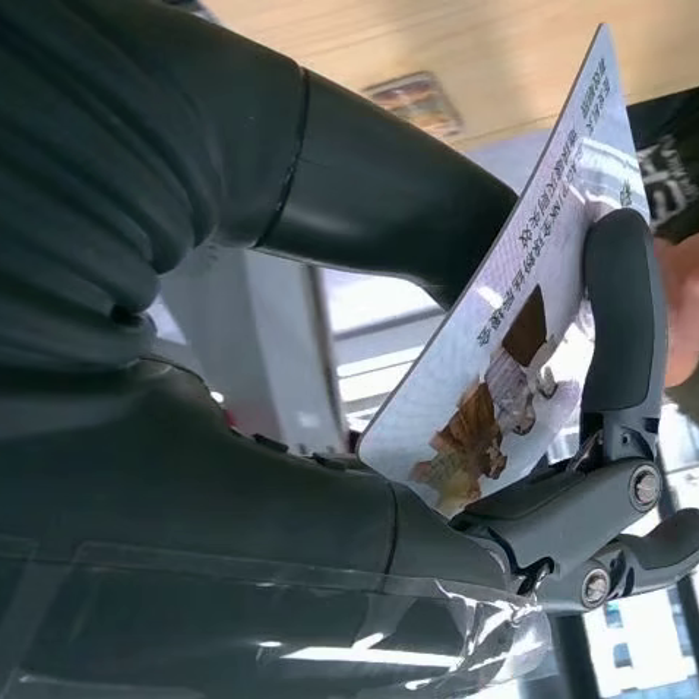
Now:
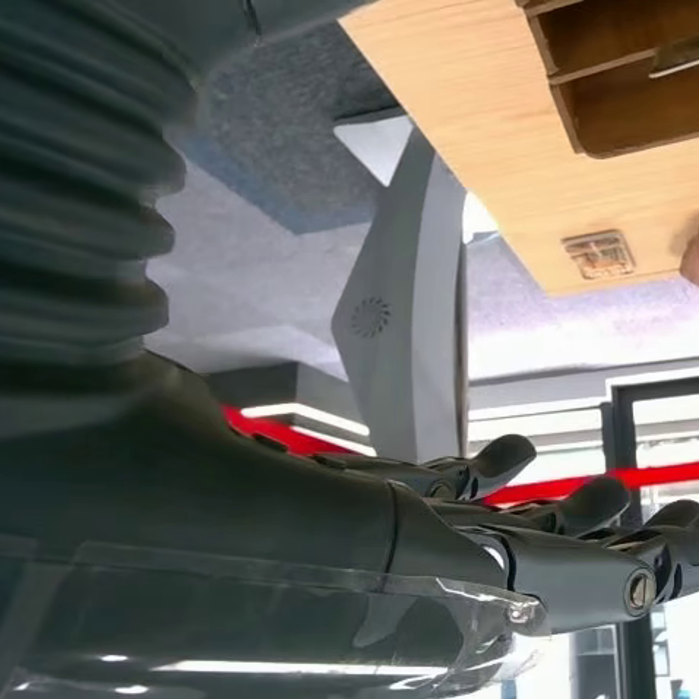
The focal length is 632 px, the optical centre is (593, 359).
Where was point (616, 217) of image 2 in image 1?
[425, 49]
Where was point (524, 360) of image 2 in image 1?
[403, 307]
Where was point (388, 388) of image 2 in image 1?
[229, 334]
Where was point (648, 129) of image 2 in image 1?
out of view
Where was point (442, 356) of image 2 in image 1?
[291, 294]
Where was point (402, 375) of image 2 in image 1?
[244, 317]
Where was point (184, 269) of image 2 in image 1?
out of view
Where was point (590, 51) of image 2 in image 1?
out of view
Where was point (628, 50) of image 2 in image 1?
out of view
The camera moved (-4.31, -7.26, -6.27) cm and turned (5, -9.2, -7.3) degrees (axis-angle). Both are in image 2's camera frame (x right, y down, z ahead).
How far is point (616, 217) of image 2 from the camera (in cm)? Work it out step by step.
Same point in image 1: (425, 49)
Lens distortion: small
With the camera's turn undone = (425, 49) rotated by (-5, 9.2, 7.3) degrees = (569, 110)
Parallax in y = 110 − 217 = -107 px
Pixels from centre = 110 − 359 = -249 px
Depth = (focal length × move down − pixels from centre × move ahead) / parallax = (632 × (-7.26) − (-249) × (-6.27)) / (-107) = (-4588.32 − 1561.23) / (-107) = -6149.55 / (-107) = 57.5 cm
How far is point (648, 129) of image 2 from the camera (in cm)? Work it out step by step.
Same point in image 1: out of view, so can't triangulate
Depth by eye ≈ 24.8 cm
